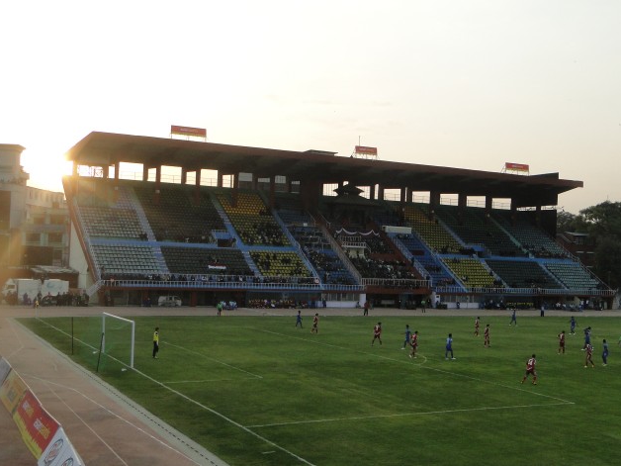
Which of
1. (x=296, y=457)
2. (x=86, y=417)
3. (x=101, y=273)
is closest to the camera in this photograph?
(x=296, y=457)

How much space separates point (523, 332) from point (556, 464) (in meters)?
38.3

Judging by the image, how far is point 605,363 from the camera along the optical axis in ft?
127

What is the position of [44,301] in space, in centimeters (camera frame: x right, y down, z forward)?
(-2451, 629, 6768)

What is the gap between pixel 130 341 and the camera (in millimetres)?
41087

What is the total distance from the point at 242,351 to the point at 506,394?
15846mm

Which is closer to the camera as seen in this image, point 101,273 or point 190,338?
point 190,338

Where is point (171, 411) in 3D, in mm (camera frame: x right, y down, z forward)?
(-4696, 6023, 24737)

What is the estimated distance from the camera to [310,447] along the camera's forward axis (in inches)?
803

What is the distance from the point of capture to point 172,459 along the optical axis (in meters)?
19.0

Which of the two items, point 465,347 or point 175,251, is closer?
point 465,347

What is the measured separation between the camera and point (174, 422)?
23004mm

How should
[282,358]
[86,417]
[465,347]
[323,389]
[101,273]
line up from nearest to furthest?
[86,417] < [323,389] < [282,358] < [465,347] < [101,273]

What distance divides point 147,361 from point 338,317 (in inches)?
1256

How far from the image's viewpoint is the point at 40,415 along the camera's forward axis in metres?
18.5

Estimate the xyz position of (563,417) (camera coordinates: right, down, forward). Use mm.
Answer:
(8828, 6430, 25126)

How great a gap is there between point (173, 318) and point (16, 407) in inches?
1437

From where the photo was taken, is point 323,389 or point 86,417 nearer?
point 86,417

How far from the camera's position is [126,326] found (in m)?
36.9

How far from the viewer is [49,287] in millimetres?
68988

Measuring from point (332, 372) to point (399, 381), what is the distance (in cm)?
348

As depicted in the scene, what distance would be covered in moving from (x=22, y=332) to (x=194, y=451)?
29334 millimetres

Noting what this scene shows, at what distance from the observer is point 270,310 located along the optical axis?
71.2 meters
